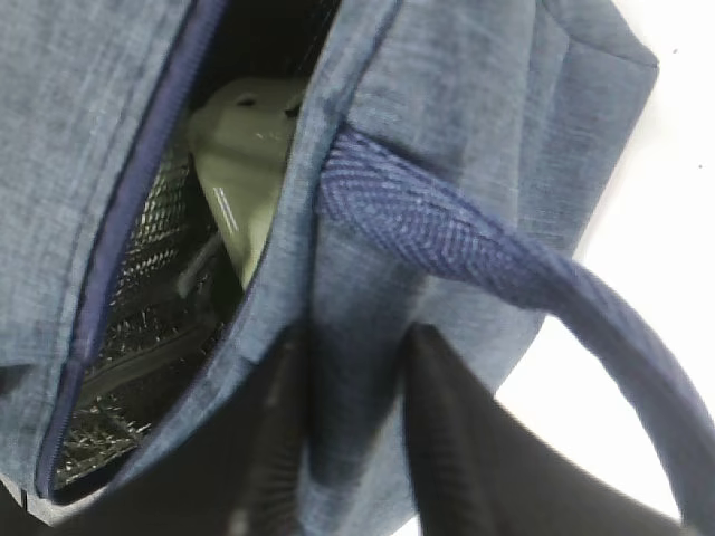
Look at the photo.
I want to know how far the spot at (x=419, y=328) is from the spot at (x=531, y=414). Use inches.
6.7 in

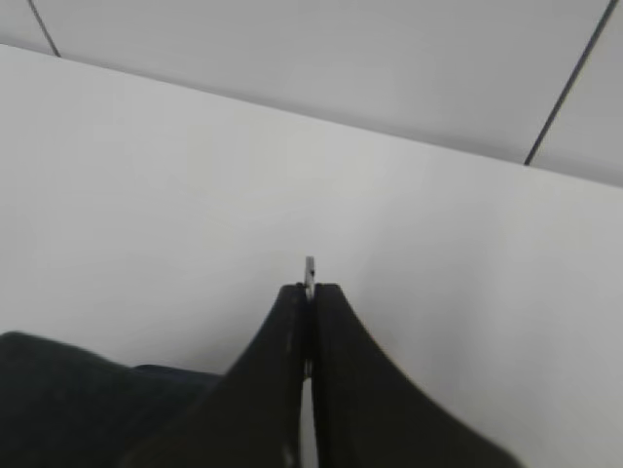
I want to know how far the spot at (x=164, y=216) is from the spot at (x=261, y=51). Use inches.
5.5 in

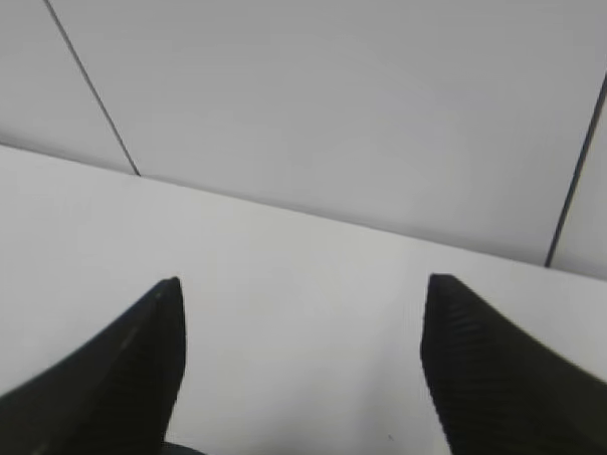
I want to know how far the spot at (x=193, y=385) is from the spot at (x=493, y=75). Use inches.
11.8 in

